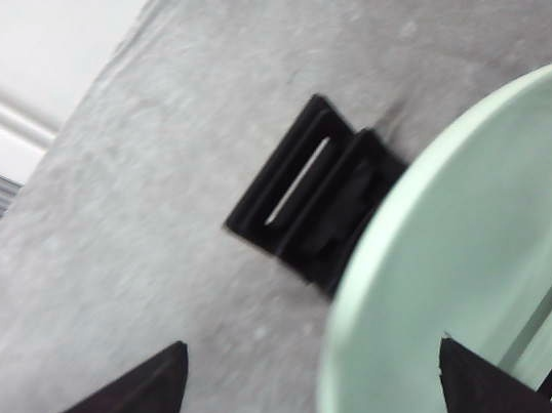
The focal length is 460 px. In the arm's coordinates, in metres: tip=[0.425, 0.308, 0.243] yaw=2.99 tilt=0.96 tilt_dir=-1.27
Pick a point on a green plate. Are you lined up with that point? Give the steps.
Green plate: at (523, 183)
Where the gripper would land, going straight down: (418, 396)
Gap right in the picture ≈ 0.055 m
Gap up in the picture ≈ 0.078 m
Picture right, in the arm's axes = (cos(yaw), sin(yaw)) = (cos(2.99), sin(2.99)) = (-0.989, 0.151)
Picture up, in the arm's axes = (-sin(yaw), cos(yaw)) = (-0.151, -0.989)
Move = gap right × picture right + gap up × picture up = 0.055 × (-0.989, 0.151) + 0.078 × (-0.151, -0.989) = (-0.066, -0.069) m
New position = tip + move = (0.425, 0.308) + (-0.066, -0.069) = (0.359, 0.239) m
Length of the move = √((-0.066)² + (-0.069)²) = 0.095 m
Lined up (within 0.02 m)? 0.095 ≥ 0.02, so no
